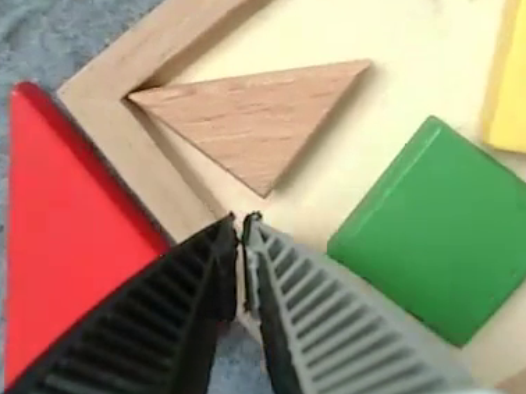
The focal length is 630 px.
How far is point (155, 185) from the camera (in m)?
0.132
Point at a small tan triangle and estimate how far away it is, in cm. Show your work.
Pixel: (251, 123)
Edges: (248, 75), (264, 195)
Size in the image = sqrt((264 - 248)^2 + (195 - 75)^2) = 121 px
True size ≈ 2.5 cm
Distance = focal length * true size / size in the image = 630 * 2.5 / 121 = 13.0 cm
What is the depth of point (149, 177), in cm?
13.2
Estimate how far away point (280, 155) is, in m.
0.129
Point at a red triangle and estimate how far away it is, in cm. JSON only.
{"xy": [81, 237], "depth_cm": 13.6}
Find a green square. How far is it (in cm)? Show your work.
Pixel: (448, 233)
Edges: (378, 181), (516, 286)
Size in the image = sqrt((516 - 378)^2 + (286 - 181)^2) = 173 px
True size ≈ 3.5 cm
Distance = focal length * true size / size in the image = 630 * 3.5 / 173 = 12.7 cm
